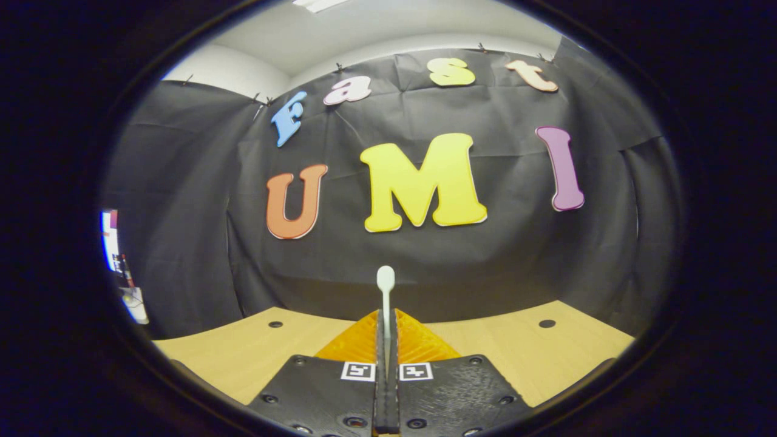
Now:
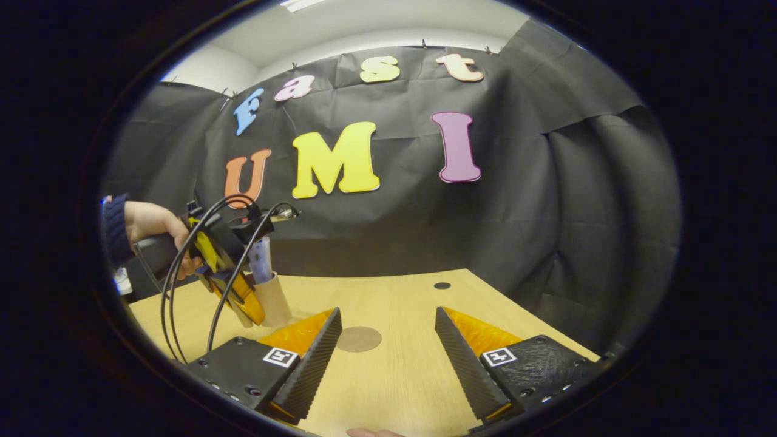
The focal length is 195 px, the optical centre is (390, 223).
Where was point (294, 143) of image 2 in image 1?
[361, 157]
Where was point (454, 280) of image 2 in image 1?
[556, 316]
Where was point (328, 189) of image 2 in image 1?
[417, 221]
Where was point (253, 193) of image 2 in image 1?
[307, 221]
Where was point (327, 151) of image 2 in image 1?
[412, 169]
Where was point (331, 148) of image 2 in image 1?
[417, 165]
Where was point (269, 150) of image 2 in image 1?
[325, 165]
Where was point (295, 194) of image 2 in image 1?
[369, 226]
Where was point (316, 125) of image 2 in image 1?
[390, 135]
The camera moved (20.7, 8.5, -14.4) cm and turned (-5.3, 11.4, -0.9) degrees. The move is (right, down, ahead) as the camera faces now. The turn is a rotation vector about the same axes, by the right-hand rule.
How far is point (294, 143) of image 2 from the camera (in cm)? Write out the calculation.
In image 1: (361, 157)
Lens distortion: too large to triangulate
Depth: about 70.2 cm
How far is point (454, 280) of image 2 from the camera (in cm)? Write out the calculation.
In image 1: (556, 316)
Lens distortion: too large to triangulate
Depth: about 59.8 cm
